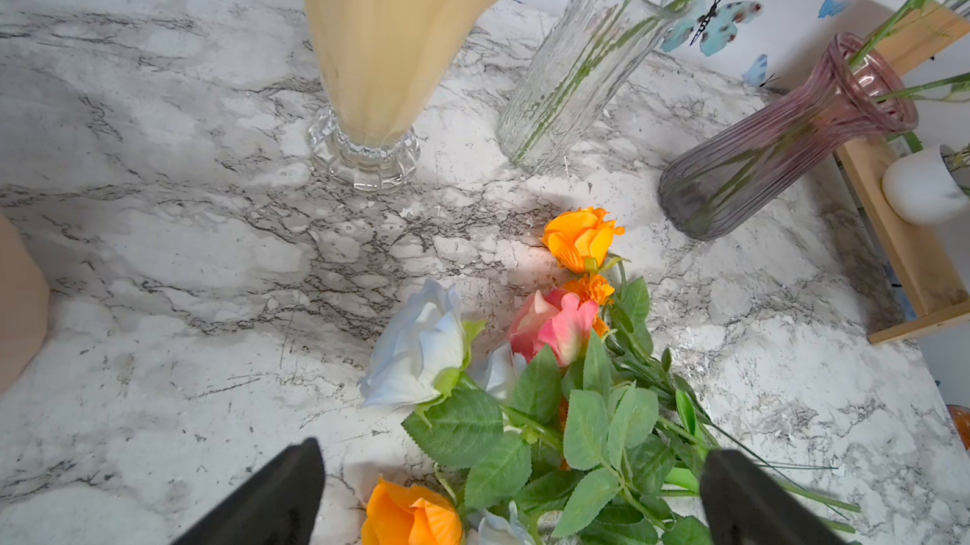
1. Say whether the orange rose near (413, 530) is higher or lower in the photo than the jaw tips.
In the photo, the orange rose near (413, 530) appears lower than the jaw tips.
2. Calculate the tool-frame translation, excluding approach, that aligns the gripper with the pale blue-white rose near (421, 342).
To line the gripper up with the pale blue-white rose near (421, 342) in its own frame, it should move 4.6 centimeters to the left and 5.4 centimeters down.
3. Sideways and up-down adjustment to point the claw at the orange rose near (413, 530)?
The move is 5.4 centimeters to the left and 15.2 centimeters down.
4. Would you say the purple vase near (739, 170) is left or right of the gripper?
It's right for the purple vase.
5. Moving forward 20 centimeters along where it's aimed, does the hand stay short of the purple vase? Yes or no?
yes
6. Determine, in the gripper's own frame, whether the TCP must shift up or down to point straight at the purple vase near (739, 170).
In the gripper frame, pointing straight at the purple vase near (739, 170) requires the gripper to move down.
